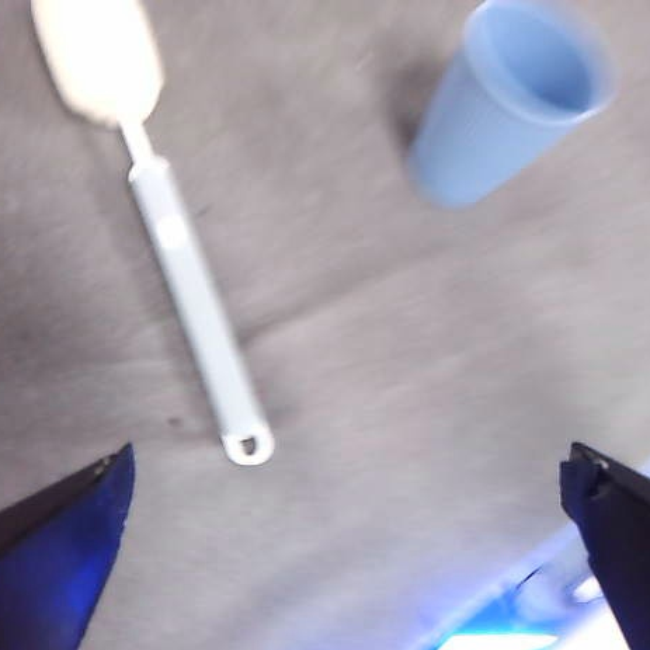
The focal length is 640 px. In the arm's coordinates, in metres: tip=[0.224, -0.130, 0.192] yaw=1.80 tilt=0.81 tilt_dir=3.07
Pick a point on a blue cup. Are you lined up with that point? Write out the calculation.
Blue cup: at (527, 77)
Spot straight below the gripper: (235, 547)
Gap right in the picture ~ 0.140 m
Gap up in the picture ~ 0.253 m
Picture right, in the arm's axes = (cos(yaw), sin(yaw)) = (cos(1.80), sin(1.80)) = (-0.227, 0.974)
Picture up, in the arm's axes = (-sin(yaw), cos(yaw)) = (-0.974, -0.227)
Move = gap right * picture right + gap up * picture up = 0.140 * (-0.227, 0.974) + 0.253 * (-0.974, -0.227) = (-0.278, 0.079) m
Target = tip + move = (0.224, -0.130) + (-0.278, 0.079) = (-0.054, -0.051) m
Distance to move = sqrt((-0.278)**2 + 0.079**2) = 0.289 m
Lined up (within 0.02 m)? 0.289 >= 0.02, so no
